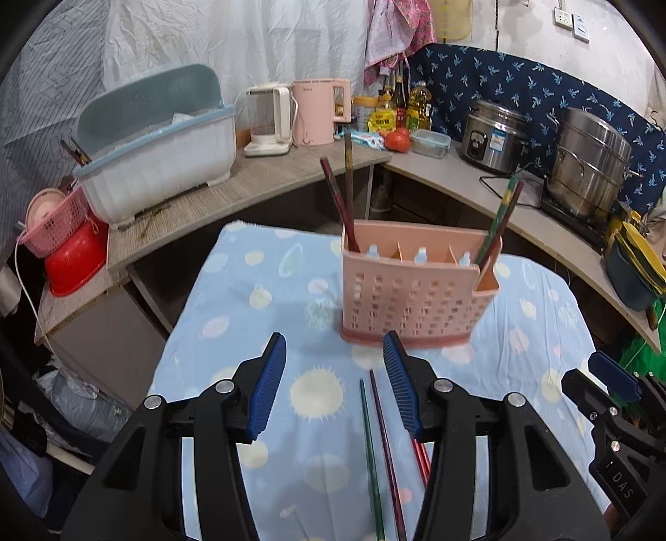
Q: Point <253, 83> — depth (inches)? Answer in a sentence.
A: The camera is separated from point <253, 83> by 26.0in.
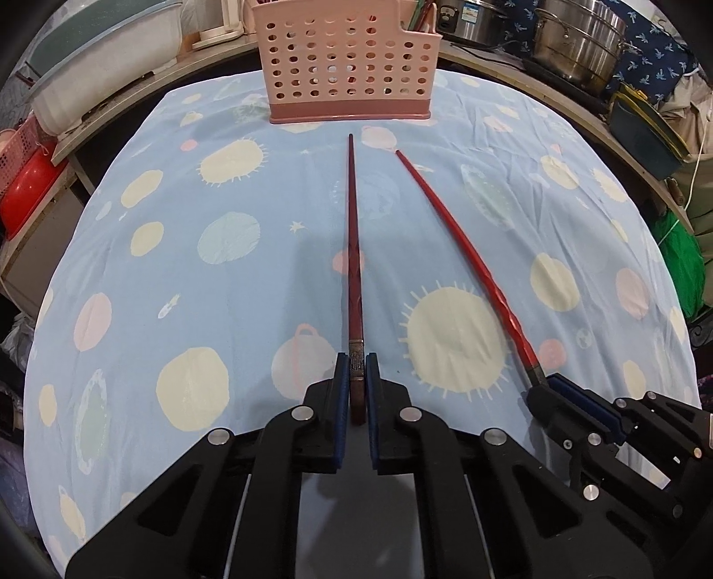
Q: Point <408, 342> — depth (inches)? Answer in a sentence.
A: The camera is separated from point <408, 342> by 5.4in.
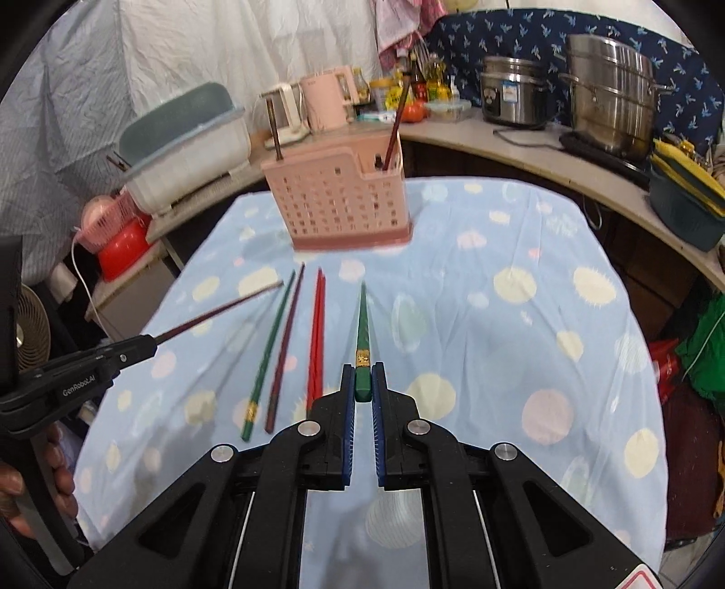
Q: Point <287, 399> — depth (inches)? Answer in a sentence.
A: The camera is separated from point <287, 399> by 9.9in.
